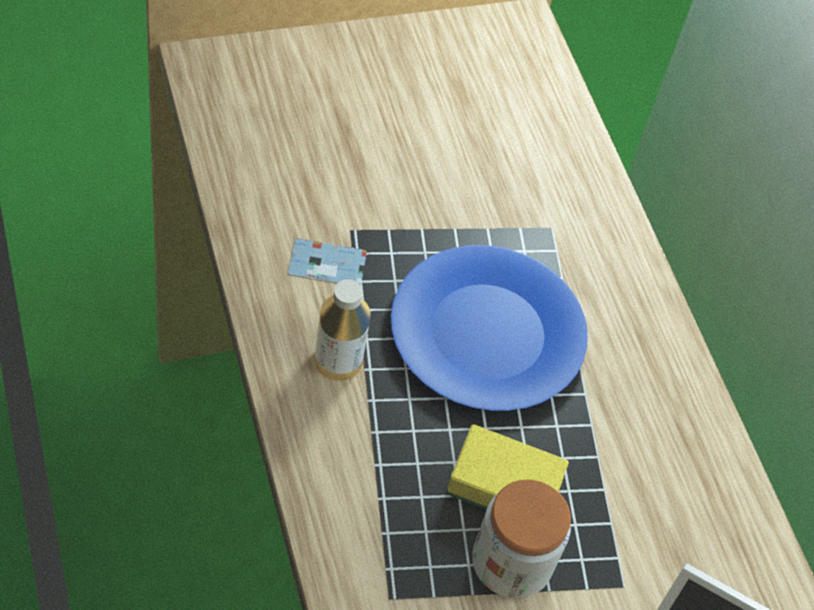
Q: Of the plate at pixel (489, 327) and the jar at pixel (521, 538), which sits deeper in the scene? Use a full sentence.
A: Between the jar at pixel (521, 538) and the plate at pixel (489, 327), the one that lies farther from the camera is the plate.
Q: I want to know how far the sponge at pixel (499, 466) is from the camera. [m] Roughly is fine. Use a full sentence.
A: Measured from the camera, the sponge at pixel (499, 466) is 1.6 m away.
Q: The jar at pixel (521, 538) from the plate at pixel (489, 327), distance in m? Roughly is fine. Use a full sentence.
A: Measured in 3D, the distance from the jar at pixel (521, 538) to the plate at pixel (489, 327) is 0.3 m.
